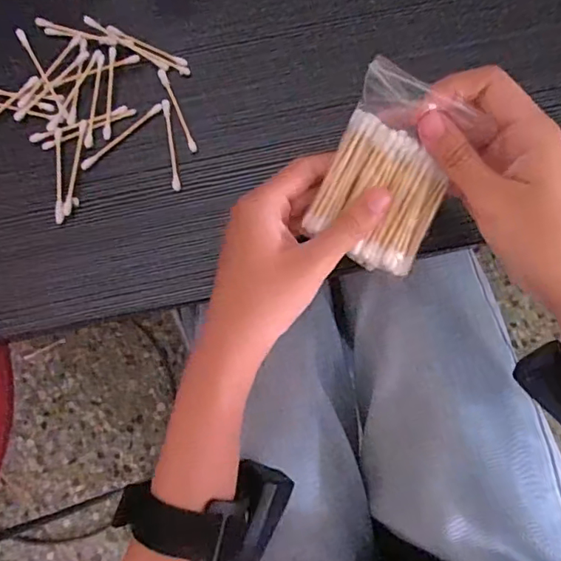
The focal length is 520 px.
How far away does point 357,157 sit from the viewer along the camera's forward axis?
28.1 centimetres

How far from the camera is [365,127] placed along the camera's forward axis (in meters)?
0.277

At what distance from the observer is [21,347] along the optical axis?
0.838m

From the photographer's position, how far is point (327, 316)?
0.380m

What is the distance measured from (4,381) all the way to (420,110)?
0.357 metres

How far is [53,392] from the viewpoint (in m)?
0.835

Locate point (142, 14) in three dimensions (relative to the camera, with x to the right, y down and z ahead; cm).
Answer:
(-10.4, -20.0, 39.1)

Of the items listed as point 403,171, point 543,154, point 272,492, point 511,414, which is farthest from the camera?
point 511,414

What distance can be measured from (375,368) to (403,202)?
13.9 centimetres

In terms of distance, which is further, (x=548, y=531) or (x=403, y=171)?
(x=548, y=531)

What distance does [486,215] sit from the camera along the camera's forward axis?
0.268m

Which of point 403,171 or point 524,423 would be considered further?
point 524,423

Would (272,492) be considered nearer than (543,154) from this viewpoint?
No

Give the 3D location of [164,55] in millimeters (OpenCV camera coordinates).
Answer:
(-84, -163, 377)

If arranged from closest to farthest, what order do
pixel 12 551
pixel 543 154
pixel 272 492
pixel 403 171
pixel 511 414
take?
pixel 543 154, pixel 403 171, pixel 272 492, pixel 511 414, pixel 12 551

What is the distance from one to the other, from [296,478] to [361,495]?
0.189 ft

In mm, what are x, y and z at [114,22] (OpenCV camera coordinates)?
(-123, -191, 386)

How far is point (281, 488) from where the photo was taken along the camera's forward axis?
0.323 m

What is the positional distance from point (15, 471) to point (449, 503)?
28.10 inches

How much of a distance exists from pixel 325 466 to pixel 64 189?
10.31 inches

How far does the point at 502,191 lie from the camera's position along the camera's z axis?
0.261m

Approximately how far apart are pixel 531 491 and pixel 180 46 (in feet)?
1.302

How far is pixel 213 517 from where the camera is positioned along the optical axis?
0.260m
